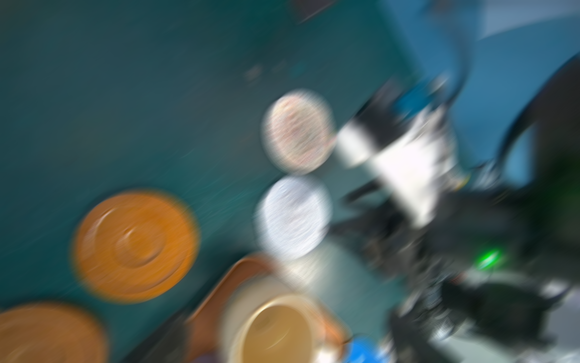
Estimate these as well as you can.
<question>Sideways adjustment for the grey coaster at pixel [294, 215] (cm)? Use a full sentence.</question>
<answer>With respect to the gripper tips, the lateral displacement of the grey coaster at pixel [294, 215] is 0.9 cm to the right.</answer>
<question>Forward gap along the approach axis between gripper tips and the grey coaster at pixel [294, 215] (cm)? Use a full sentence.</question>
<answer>The grey coaster at pixel [294, 215] lies ahead of the gripper tips, along the gripper axis, by 17.8 cm.</answer>
